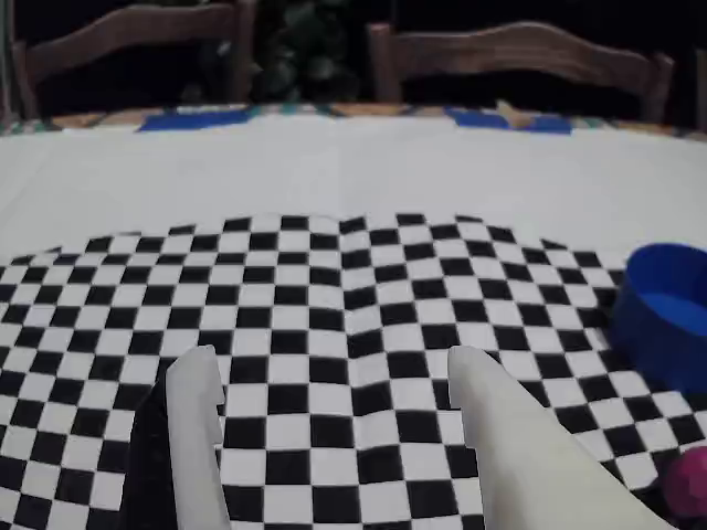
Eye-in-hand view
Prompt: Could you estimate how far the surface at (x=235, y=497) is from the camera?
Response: 229 millimetres

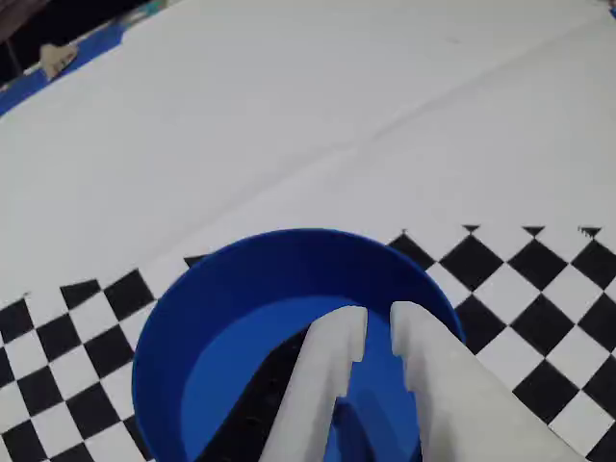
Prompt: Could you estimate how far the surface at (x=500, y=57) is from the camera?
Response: 303 millimetres

